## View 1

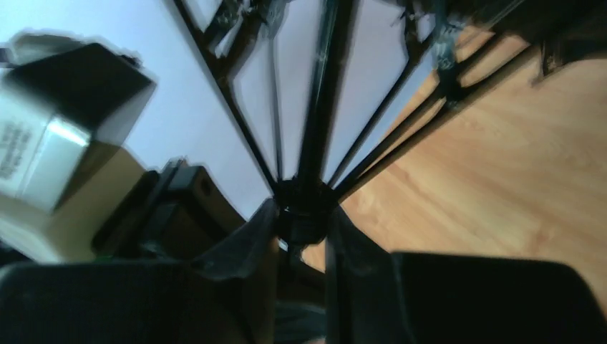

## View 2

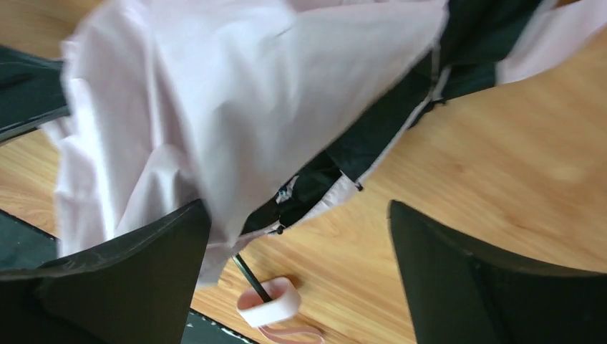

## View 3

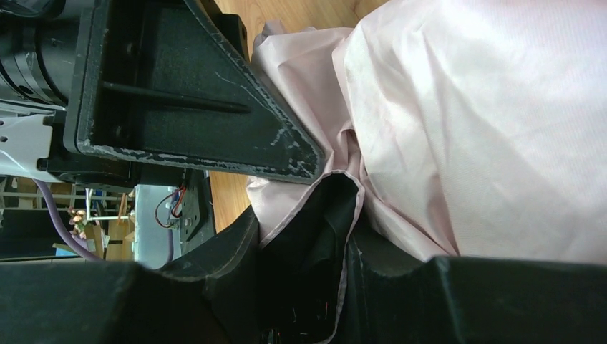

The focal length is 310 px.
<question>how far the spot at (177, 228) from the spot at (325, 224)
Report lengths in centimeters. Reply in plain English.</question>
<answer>That's roughly 37.3 centimetres.</answer>
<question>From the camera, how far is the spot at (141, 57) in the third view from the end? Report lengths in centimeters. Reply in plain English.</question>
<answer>That's 46.7 centimetres.</answer>
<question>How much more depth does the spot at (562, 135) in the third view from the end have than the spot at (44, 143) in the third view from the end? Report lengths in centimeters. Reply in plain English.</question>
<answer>Depth difference is 26.4 centimetres.</answer>
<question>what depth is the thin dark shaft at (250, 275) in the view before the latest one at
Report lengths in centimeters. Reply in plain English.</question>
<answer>The depth is 25.2 centimetres.</answer>
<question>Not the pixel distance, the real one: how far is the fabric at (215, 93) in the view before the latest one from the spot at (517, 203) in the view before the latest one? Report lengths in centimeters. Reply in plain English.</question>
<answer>Close to 21.4 centimetres.</answer>
